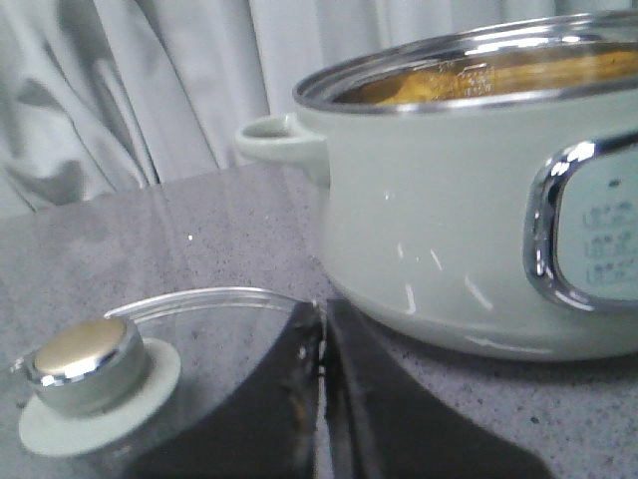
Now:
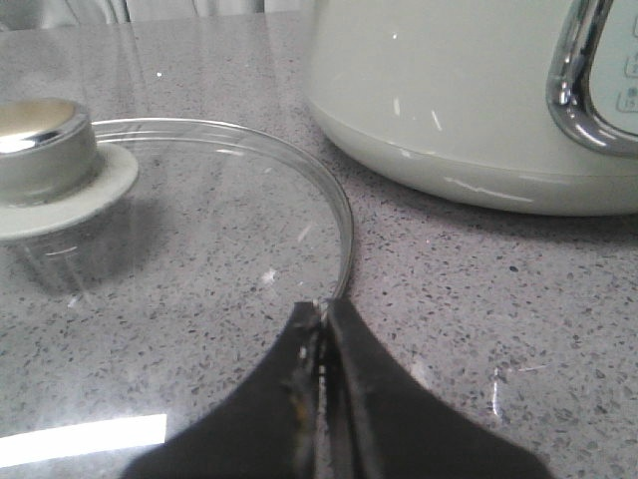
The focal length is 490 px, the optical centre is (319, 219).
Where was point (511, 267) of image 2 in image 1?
[532, 419]
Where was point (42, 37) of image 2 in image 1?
[84, 210]
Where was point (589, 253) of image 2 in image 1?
[604, 394]
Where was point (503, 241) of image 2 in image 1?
[522, 389]
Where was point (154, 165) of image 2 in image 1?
[192, 337]
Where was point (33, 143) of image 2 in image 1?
[94, 366]
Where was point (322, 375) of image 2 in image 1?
on the gripper
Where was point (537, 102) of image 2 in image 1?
[519, 274]
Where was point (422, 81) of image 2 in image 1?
[417, 260]
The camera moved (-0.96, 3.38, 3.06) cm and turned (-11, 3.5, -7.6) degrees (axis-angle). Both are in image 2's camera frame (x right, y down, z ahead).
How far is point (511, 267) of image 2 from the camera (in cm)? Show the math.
In image 1: (532, 419)
Lens distortion: small
Corrected for the turn = (532, 419) rotated by (11, -3.5, 7.6) degrees = (466, 335)
Parallax in y = 335 - 267 = 68 px
Pixels from centre = 335 - 219 = 116 px
Depth = (focal length · move down - pixels from centre · move ahead) / parallax = (490 · 3.38 - 116 · 3.06) / 68 = (1656.2 - 354.96) / 68 = 1301.24 / 68 = 19.1 cm
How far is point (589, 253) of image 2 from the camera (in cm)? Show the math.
In image 1: (604, 394)
Lens distortion: small
Corrected for the turn = (604, 394) rotated by (11, -3.5, 7.6) degrees = (534, 321)
Parallax in y = 321 - 253 = 68 px
Pixels from centre = 321 - 219 = 102 px
Depth = (focal length · move down - pixels from centre · move ahead) / parallax = (490 · 3.38 - 102 · 3.06) / 68 = (1656.2 - 312.12) / 68 = 1344.08 / 68 = 19.8 cm
